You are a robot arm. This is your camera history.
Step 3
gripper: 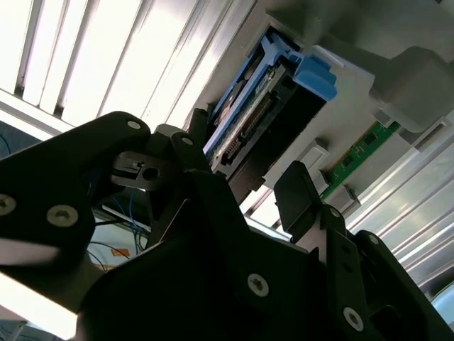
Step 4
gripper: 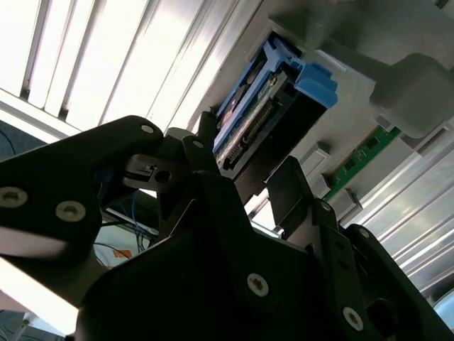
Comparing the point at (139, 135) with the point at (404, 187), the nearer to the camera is the point at (139, 135).
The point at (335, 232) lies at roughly 10.0 cm from the camera.
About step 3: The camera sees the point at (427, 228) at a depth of 34.9 cm.
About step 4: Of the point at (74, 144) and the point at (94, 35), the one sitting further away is the point at (94, 35).
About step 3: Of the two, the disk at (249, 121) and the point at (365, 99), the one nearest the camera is the disk at (249, 121).
